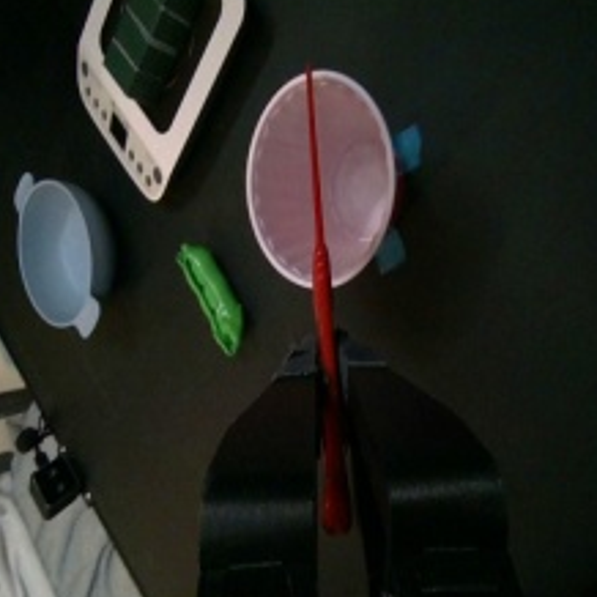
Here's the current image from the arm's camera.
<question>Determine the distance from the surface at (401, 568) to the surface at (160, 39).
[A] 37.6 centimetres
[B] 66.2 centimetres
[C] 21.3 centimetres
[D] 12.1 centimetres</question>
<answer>A</answer>
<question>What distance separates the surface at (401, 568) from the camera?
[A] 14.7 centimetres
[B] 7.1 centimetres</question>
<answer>B</answer>
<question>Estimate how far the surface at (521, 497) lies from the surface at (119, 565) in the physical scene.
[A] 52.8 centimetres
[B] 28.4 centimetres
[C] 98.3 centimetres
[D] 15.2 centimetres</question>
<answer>A</answer>
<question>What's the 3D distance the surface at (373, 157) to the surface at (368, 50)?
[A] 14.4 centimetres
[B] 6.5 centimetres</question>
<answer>B</answer>
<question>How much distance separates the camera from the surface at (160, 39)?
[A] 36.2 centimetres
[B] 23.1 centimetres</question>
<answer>A</answer>
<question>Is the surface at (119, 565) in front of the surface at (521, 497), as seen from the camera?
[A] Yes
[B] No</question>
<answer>B</answer>
